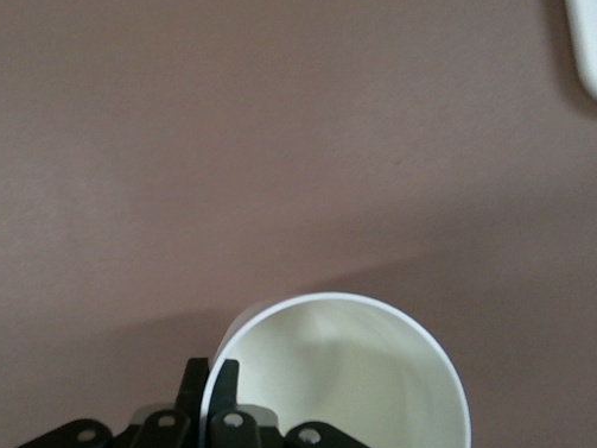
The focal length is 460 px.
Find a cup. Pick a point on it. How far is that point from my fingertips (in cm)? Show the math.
Where the fingertips would meet: pixel (211, 402), depth: about 16.4 cm
Cup: pixel (343, 360), depth: about 21.0 cm
Forward = object depth - fingertip depth = 21.0 - 16.4 = 4.6 cm
Right of the fingertips: about 5.8 cm
Down from the fingertips: about -0.2 cm
Straight-line distance = sqrt(forward^2 + right^2 + down^2) = sqrt(4.6^2 + 5.8^2 + (-0.2)^2) = 7.4 cm
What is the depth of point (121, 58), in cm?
26.9
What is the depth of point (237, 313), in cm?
27.2
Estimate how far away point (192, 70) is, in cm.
26.9
